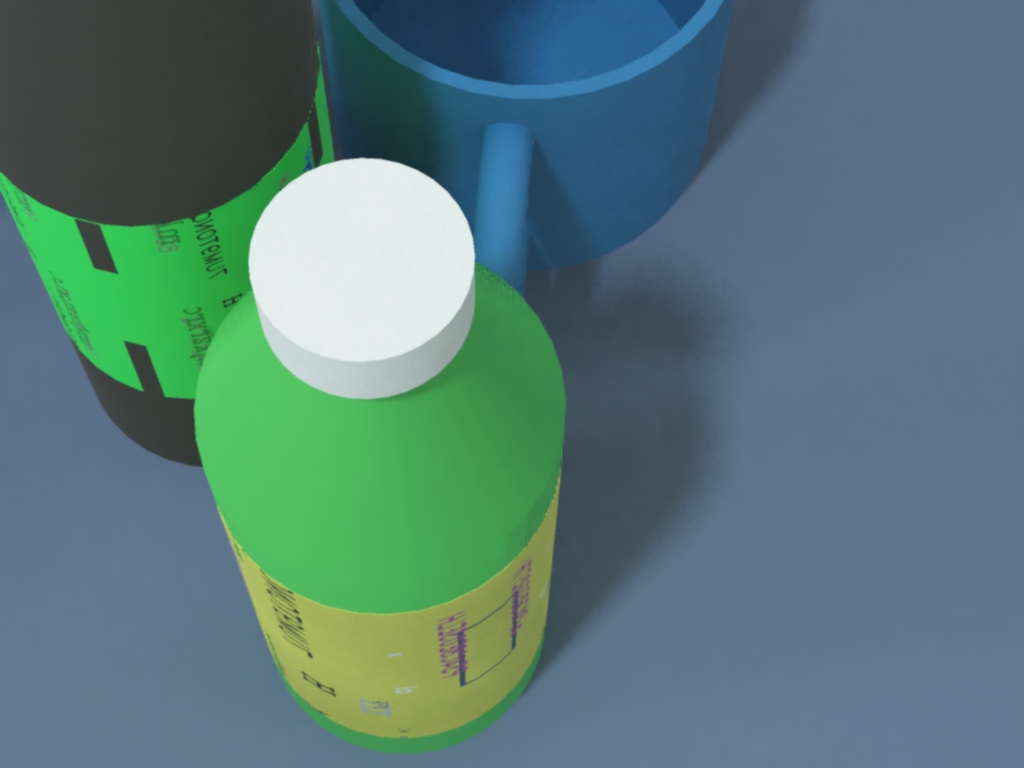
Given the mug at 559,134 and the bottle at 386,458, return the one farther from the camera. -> the mug
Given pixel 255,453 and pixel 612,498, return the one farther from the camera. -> pixel 612,498
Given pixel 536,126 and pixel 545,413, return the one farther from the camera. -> pixel 536,126
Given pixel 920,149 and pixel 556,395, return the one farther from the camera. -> pixel 920,149
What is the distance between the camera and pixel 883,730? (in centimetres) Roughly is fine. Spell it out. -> forty-two centimetres
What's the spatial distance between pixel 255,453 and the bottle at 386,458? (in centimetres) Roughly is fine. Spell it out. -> two centimetres
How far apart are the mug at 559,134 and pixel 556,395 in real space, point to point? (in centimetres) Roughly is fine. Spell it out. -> ten centimetres
